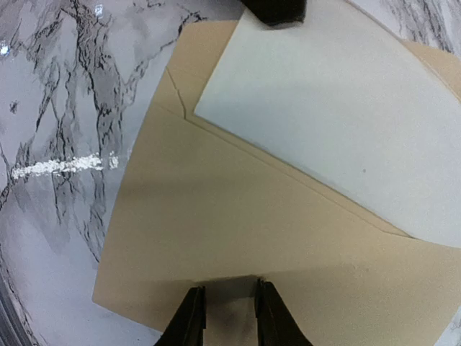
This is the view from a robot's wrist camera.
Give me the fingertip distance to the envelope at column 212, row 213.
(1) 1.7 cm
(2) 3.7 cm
(2) 3.7 cm
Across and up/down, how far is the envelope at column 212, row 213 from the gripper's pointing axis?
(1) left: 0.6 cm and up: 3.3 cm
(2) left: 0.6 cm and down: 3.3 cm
(1) left: 0.6 cm and up: 3.3 cm
